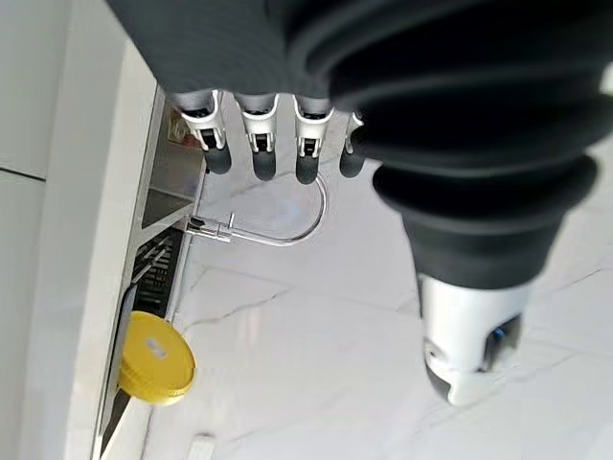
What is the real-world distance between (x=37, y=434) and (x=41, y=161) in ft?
0.81

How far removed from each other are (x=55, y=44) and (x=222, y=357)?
83.4 cm

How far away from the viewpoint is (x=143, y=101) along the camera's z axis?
259 millimetres

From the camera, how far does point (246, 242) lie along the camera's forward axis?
80.0 cm

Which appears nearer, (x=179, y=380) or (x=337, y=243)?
(x=179, y=380)

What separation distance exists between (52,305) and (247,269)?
1.901 ft

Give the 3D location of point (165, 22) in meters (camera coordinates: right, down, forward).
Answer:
(-0.028, -0.044, 0.058)

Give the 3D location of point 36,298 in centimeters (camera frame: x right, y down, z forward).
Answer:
(-21.9, 4.1, 24.0)

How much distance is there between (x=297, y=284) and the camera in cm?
85.5

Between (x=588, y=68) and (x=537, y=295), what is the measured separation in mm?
1056

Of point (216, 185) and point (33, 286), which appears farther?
point (216, 185)

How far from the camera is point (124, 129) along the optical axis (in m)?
0.24

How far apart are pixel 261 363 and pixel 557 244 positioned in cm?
91.0

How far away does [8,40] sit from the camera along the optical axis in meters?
0.20

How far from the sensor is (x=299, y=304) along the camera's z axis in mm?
872

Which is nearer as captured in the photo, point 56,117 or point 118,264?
point 56,117

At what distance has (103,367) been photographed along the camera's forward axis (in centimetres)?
32.1

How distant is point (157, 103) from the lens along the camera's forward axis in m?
0.29

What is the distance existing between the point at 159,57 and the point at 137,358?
0.46 m

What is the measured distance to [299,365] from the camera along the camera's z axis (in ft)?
3.06

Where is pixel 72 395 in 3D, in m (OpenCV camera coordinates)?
(-0.213, 0.133, 0.269)

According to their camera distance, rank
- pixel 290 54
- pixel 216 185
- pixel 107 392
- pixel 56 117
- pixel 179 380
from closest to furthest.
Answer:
pixel 290 54
pixel 56 117
pixel 107 392
pixel 179 380
pixel 216 185

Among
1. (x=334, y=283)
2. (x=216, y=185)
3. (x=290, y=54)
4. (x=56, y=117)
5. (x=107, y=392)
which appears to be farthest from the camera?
(x=334, y=283)
